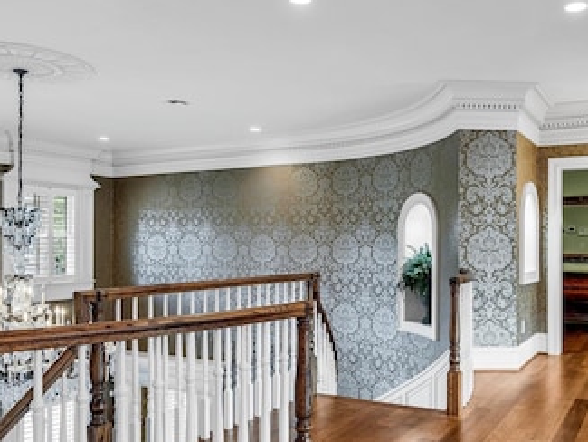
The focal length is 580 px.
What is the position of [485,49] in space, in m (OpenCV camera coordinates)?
(1.43, -1.27, 4.19)

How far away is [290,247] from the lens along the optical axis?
7748 mm

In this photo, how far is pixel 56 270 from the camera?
871 centimetres

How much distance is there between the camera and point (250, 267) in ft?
27.0

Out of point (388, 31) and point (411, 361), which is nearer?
point (388, 31)

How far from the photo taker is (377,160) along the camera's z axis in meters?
6.83

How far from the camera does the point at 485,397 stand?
4546 mm

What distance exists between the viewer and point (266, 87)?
17.9 feet

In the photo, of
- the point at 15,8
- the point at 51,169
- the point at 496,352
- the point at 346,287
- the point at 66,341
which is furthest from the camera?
the point at 51,169

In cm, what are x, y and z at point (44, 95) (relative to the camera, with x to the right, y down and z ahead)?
(-236, -120, 592)

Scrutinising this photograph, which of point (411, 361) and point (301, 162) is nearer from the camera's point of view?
point (411, 361)

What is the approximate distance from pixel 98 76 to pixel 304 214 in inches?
126

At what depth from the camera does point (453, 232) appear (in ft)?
18.0

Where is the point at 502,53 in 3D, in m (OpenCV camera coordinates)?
(1.58, -1.26, 4.26)

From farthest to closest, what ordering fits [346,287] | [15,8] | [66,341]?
[346,287] → [15,8] → [66,341]

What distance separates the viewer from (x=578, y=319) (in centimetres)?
819

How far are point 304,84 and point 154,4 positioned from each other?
191cm

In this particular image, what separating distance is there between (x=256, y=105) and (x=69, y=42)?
2.18 metres

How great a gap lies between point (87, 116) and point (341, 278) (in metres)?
3.43

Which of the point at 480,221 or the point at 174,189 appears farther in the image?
the point at 174,189

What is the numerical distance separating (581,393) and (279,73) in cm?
371

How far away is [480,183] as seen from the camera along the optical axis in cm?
539

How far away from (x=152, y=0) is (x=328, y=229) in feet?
13.7
